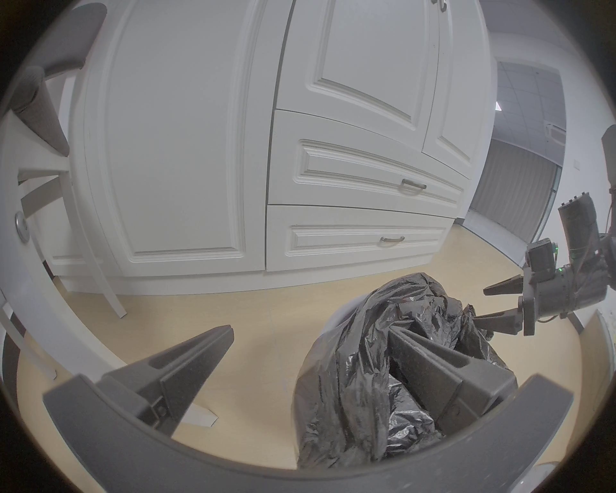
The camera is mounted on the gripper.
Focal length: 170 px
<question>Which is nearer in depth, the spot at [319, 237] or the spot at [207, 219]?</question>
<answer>the spot at [207, 219]</answer>
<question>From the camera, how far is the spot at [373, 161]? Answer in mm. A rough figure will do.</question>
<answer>approx. 346 millimetres</answer>
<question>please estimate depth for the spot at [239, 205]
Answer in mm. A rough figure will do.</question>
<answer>approx. 316 millimetres</answer>
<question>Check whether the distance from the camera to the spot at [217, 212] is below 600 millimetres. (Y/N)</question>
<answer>Y</answer>
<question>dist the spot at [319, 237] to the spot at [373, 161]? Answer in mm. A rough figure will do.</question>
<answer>approx. 228 millimetres</answer>
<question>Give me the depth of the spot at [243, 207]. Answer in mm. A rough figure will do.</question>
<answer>approx. 321 millimetres</answer>
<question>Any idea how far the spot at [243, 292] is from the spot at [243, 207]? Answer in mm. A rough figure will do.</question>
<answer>approx. 257 millimetres</answer>
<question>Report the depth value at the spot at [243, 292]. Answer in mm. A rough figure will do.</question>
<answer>approx. 456 millimetres</answer>
